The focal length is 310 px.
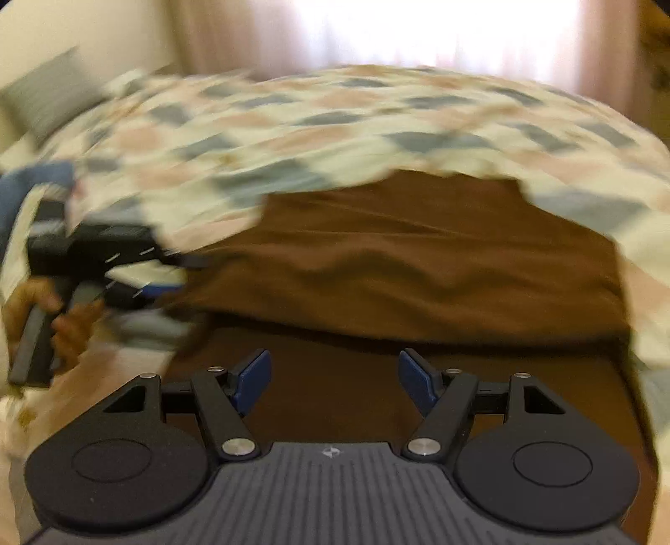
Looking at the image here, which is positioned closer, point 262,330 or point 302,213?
point 262,330

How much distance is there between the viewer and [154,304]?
27.9 centimetres

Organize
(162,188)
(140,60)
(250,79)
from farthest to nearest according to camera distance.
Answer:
(250,79) > (140,60) > (162,188)

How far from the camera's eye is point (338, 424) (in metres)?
0.183

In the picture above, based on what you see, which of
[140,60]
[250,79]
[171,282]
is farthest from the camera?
[250,79]

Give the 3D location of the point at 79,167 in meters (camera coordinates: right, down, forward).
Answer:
(-0.605, -0.283, 0.521)

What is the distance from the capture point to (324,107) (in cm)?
62.4

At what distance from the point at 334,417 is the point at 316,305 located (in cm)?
9.2

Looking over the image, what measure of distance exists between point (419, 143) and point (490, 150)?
0.113 meters

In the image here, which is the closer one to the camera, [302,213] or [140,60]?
[302,213]

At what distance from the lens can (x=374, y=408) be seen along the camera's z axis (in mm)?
189

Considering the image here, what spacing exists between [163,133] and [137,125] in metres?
0.124

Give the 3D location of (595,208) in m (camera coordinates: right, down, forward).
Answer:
(0.341, -0.101, 0.289)

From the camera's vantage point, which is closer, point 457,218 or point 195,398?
point 195,398

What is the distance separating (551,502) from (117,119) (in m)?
1.114

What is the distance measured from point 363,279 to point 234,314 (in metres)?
0.112

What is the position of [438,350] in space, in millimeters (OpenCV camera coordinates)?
(77, 47, 215)

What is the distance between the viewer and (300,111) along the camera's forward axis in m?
0.627

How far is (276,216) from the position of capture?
0.321 metres

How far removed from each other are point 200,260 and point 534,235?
342mm

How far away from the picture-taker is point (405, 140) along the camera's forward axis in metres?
0.426

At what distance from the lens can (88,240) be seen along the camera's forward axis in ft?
0.687

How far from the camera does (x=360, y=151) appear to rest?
0.414 m
